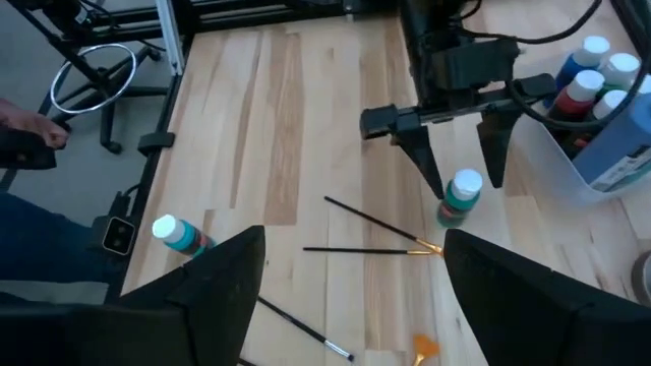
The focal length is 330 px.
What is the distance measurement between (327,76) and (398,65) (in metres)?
0.116

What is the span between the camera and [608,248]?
36.9 cm

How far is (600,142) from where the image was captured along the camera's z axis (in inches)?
13.07

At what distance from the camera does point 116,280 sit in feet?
1.439

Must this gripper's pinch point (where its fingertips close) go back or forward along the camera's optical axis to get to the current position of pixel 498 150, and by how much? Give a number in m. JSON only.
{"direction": "forward", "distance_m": 0.206}

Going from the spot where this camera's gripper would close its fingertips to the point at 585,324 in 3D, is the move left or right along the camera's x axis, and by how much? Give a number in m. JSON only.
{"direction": "right", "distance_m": 0.033}

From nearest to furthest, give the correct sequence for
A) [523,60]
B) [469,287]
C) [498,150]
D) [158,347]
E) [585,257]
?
[158,347] → [469,287] → [498,150] → [585,257] → [523,60]

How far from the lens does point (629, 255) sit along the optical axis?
14.28 inches

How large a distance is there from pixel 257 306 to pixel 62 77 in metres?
2.122

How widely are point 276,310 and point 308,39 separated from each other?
457mm

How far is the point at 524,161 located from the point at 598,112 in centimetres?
9.6

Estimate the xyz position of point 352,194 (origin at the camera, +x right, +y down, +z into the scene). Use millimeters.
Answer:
(36, 12, 445)

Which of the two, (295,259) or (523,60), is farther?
(523,60)

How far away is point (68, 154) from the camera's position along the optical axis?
1667mm

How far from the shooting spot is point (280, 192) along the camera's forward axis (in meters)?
0.462

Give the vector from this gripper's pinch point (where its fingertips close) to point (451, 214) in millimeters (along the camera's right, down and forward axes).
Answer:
(129, 13, 258)

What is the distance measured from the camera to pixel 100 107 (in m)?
1.586

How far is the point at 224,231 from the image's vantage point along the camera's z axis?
1.476 ft

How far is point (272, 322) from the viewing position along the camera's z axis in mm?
388

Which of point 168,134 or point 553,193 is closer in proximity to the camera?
point 553,193

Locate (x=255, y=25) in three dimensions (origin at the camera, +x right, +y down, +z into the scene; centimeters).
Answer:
(-13.4, -30.5, 62.9)

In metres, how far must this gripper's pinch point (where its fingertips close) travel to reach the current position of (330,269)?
0.308

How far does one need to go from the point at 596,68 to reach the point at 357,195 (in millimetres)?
317

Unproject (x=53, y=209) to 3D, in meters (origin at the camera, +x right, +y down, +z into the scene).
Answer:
(-1.269, 0.114, 1.527)

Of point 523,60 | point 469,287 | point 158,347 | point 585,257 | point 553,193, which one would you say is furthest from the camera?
point 523,60

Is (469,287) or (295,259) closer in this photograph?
(469,287)

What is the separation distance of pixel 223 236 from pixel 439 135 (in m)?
0.330
